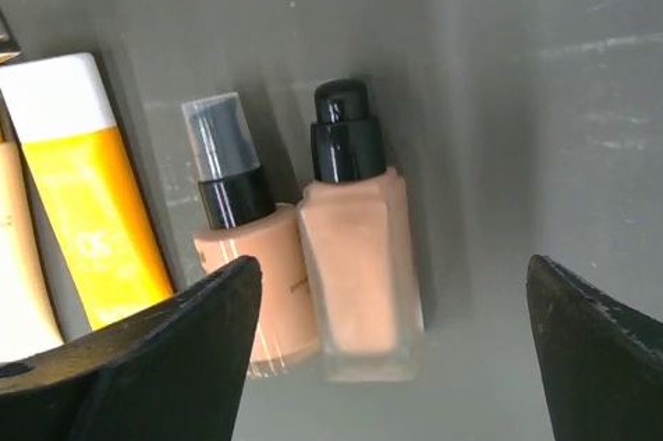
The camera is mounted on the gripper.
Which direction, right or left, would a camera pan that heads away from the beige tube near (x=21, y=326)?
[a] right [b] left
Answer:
[a] right
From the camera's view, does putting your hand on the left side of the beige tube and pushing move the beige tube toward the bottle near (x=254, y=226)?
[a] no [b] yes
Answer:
[b] yes
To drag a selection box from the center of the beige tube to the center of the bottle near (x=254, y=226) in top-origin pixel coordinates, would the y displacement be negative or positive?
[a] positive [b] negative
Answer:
[b] negative
